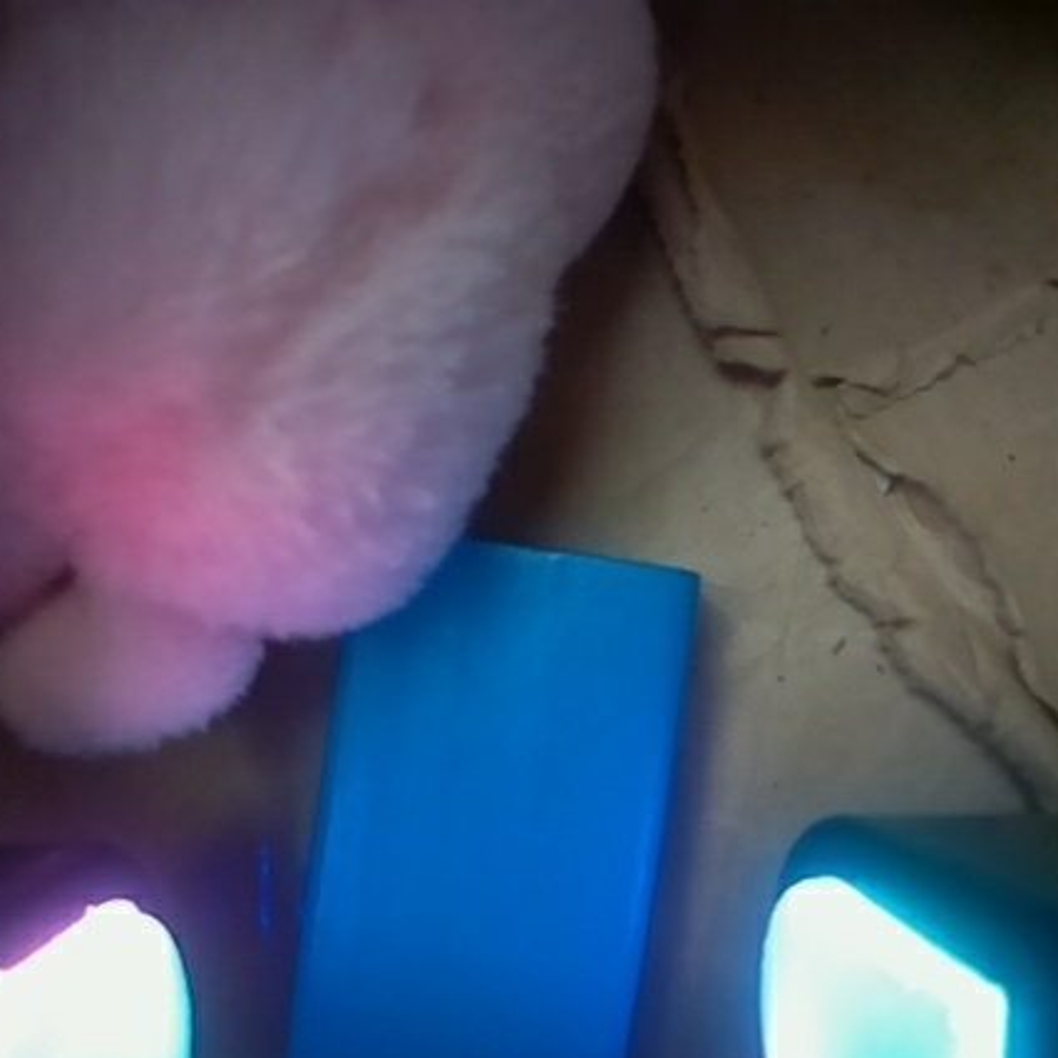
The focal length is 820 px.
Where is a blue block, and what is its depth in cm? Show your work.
Pixel: (510, 709)
Edges: (317, 854), (648, 907)
Span in the image = √((648 − 317)² + (907 − 854)²) = 335 px
Physical span ≈ 3.6 cm
Distance = focal length × physical span ÷ span in the image = 820 × 3.6 ÷ 335 = 8.8 cm
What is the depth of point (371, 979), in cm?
9.0
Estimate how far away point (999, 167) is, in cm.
9.4
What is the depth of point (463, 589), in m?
0.089
